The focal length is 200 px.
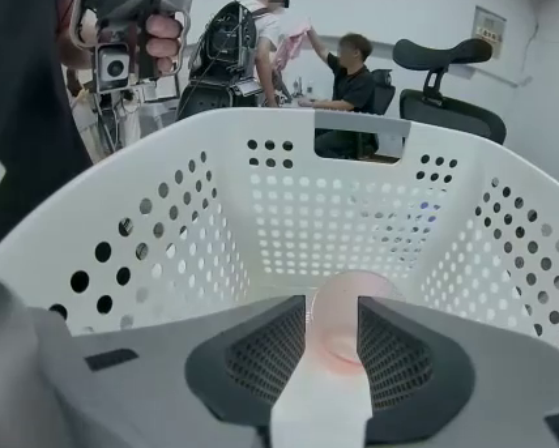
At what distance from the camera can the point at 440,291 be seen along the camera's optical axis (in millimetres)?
181

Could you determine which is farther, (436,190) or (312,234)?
(312,234)

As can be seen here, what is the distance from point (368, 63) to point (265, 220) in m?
2.55

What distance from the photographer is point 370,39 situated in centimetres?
146.3

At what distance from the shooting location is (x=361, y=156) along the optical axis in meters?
1.67

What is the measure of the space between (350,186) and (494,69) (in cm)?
311.8

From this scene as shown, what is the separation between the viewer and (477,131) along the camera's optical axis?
0.38 metres

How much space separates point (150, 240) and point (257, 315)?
0.08m

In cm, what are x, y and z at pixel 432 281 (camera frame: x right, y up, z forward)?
(18.7, -7.9, 19.8)

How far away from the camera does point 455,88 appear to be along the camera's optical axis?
143.3cm

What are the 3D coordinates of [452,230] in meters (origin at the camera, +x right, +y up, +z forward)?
(0.187, -0.013, 0.165)

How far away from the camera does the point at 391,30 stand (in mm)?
1308

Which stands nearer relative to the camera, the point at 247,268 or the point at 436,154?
the point at 436,154

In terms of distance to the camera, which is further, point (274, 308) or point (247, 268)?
point (247, 268)

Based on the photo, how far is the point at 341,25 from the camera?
1462mm

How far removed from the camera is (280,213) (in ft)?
0.69

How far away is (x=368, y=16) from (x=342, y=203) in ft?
8.49

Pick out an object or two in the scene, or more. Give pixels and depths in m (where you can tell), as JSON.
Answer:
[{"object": "cup", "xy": [336, 318]}, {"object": "basket wall", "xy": [346, 200], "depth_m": 0.186}]
